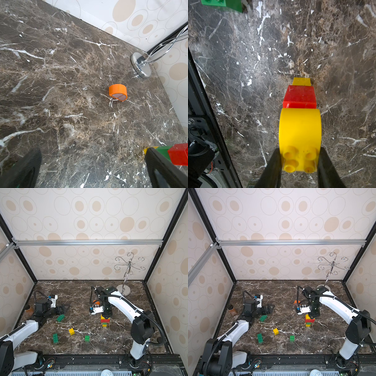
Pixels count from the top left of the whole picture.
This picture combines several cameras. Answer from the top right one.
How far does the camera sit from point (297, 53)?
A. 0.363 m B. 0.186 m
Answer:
B
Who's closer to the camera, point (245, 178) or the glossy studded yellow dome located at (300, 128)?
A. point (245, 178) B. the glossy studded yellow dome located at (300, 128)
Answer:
B
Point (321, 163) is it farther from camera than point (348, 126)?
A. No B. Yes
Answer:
A
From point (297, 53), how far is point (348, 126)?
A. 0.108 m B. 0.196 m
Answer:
B
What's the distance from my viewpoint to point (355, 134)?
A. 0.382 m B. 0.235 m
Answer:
B
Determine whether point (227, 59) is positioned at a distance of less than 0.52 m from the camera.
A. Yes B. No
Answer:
A
